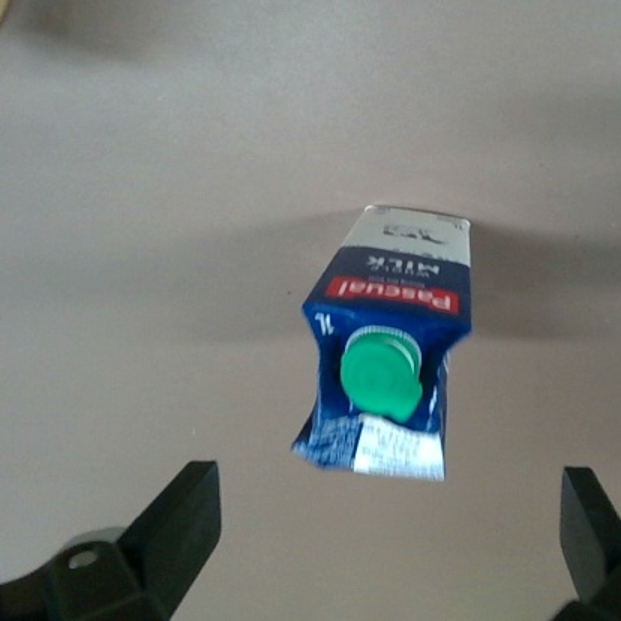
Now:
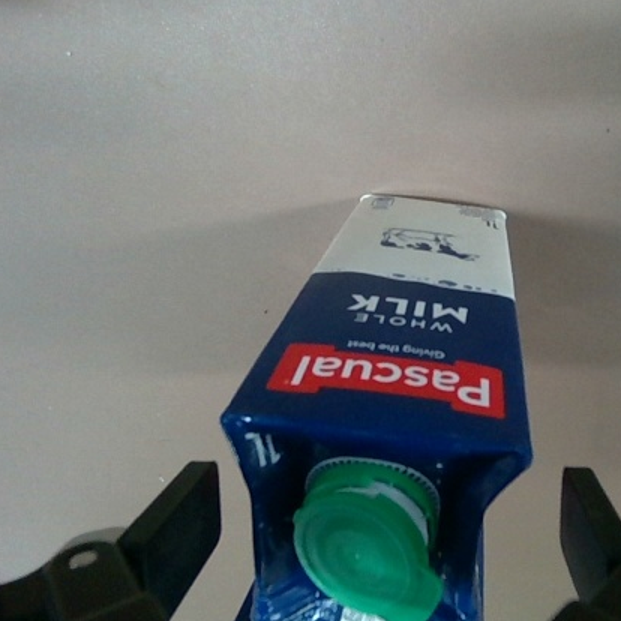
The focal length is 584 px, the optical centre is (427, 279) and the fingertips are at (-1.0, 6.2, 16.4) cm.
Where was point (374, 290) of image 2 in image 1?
[381, 255]
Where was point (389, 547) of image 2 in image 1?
[394, 370]
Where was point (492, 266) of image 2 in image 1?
[456, 247]
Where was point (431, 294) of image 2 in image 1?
[417, 259]
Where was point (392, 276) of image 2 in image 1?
[392, 249]
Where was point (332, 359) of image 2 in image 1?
[360, 284]
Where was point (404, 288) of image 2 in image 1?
[400, 255]
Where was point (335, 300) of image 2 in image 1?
[358, 259]
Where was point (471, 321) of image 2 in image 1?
[441, 273]
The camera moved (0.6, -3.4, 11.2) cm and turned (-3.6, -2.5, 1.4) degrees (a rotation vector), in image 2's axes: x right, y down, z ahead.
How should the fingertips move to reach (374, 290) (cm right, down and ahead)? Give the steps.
Match in image 1: (381, 255)
Lens distortion: small
With the camera's turn undone = (381, 255) rotated by (3.6, 2.5, -1.4) degrees = (405, 219)
Disparity in y = 219 - 290 = -71 px
Pixels from centre = 219 - 279 = -60 px
Depth = (focal length · move down - pixels from centre · move ahead) / disparity = (584 · (-3.4) - (-60) · 11.2) / (-71) = (-1985.6 - (-672)) / (-71) = -1313.6 / (-71) = 18.5 cm
Right of the camera = (x - centre x) · depth / focal length = (374 - 427) · 18.5 / 584 = -1.7 cm
Down from the camera = (y - centre y) · depth / focal length = (290 - 279) · 18.5 / 584 = 0.3 cm
Offset = (right, down, depth) - fingertips = (-1.7, 0.3, 18.5) - (-1.0, 6.2, 16.4) = (-0.7, -5.9, 2.1) cm
Between the fingers? no
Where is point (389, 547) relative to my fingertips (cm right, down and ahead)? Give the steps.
Match in image 1: (394, 370)
Lens distortion: small
With the camera's turn undone = (394, 370) rotated by (3.6, 2.5, -1.4) degrees = (421, 333)
Disparity in y = 333 - 547 = -214 px
Pixels from centre = 333 - 279 = 54 px
Depth = (focal length · move down - pixels from centre · move ahead) / disparity = (584 · (-3.4) - 54 · 11.2) / (-214) = (-1985.6 - 604.8) / (-214) = -2590.4 / (-214) = 12.1 cm
Right of the camera = (x - centre x) · depth / focal length = (389 - 427) · 12.1 / 584 = -0.8 cm
Down from the camera = (y - centre y) · depth / focal length = (547 - 279) · 12.1 / 584 = 5.6 cm
Offset = (right, down, depth) - fingertips = (-0.8, 5.6, 12.1) - (-1.0, 6.2, 16.4) = (0.2, -0.6, -4.3) cm
Between the fingers? maybe
